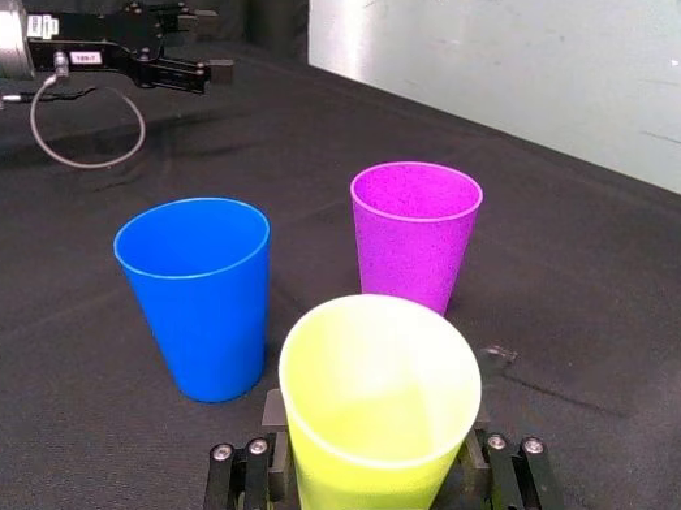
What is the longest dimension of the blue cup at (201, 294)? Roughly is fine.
Approximately 9 centimetres.
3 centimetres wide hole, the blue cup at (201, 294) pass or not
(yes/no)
No
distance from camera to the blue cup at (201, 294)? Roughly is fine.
Its depth is about 19 centimetres.
